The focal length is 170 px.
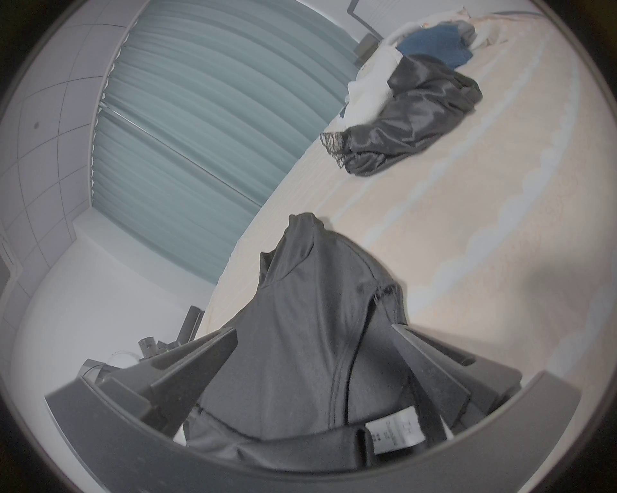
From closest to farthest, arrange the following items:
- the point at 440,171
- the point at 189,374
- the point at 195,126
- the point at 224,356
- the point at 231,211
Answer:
the point at 189,374, the point at 224,356, the point at 440,171, the point at 195,126, the point at 231,211

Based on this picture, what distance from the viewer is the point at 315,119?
1139mm

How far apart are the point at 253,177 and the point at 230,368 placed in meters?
1.490

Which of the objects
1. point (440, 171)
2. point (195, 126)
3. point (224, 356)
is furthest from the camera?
point (195, 126)

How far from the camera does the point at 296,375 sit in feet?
0.417

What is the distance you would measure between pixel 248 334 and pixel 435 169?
0.335 meters

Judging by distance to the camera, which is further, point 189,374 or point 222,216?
point 222,216

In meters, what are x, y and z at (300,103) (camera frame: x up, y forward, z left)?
(1.124, 1.057, 0.056)

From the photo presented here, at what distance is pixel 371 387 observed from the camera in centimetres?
7.9

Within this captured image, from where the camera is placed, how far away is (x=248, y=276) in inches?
18.12

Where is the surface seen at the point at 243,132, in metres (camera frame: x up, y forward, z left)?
(0.944, 1.160, 0.538)

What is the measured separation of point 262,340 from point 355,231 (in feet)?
0.616

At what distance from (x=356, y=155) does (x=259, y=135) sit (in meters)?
1.342

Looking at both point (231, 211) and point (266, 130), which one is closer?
point (266, 130)

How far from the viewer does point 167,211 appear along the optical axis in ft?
5.086

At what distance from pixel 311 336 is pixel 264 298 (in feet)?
0.485

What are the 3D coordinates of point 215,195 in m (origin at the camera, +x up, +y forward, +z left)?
(0.502, 1.493, 0.921)

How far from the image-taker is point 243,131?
1.158 metres

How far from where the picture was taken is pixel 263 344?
0.197 metres

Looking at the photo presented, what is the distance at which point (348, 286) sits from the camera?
0.138 metres

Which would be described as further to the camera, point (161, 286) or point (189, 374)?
point (161, 286)

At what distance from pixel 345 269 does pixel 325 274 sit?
2.2 cm

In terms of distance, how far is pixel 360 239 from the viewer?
0.165m
